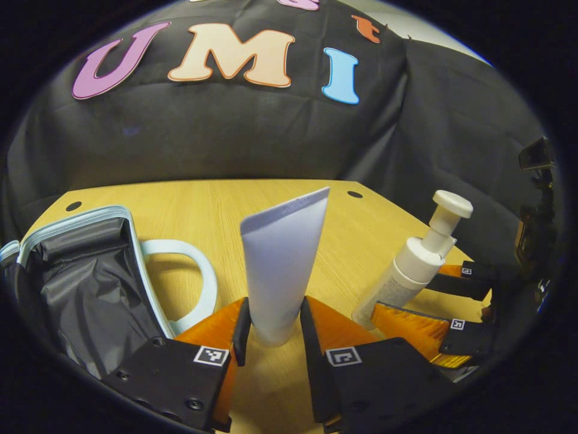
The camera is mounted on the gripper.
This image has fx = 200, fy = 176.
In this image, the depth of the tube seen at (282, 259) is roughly 8.3cm.
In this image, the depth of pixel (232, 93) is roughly 38.4cm.
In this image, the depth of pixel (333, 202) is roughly 48.4cm.
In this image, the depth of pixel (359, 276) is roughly 25.4cm.
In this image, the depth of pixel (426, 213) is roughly 67.1cm.
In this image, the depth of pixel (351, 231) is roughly 36.8cm.
